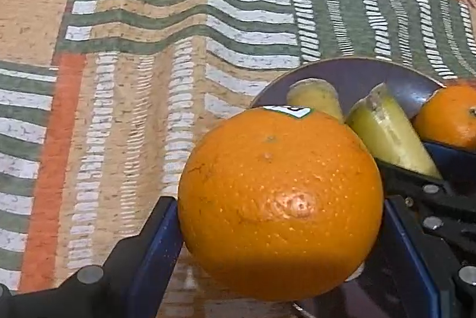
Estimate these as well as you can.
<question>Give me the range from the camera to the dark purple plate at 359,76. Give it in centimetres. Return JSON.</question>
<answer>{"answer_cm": 26.1}</answer>
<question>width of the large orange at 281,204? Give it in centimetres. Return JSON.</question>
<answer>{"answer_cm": 6.1}</answer>
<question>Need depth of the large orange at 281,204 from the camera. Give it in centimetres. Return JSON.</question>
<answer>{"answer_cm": 9.2}</answer>
